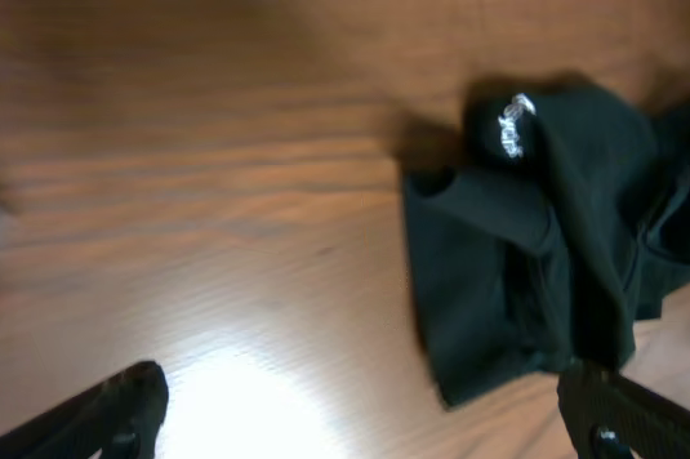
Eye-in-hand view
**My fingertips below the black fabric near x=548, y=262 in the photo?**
yes

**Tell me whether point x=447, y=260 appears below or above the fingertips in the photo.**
above

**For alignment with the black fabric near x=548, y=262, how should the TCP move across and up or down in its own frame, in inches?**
right 4.6 inches and down 2.4 inches

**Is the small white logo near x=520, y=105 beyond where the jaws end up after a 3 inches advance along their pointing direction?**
yes

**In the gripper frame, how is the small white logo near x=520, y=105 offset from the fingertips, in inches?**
right 3.5 inches, up 1.3 inches and forward 6.9 inches

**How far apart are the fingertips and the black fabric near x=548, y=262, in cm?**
about 20.4 centimeters

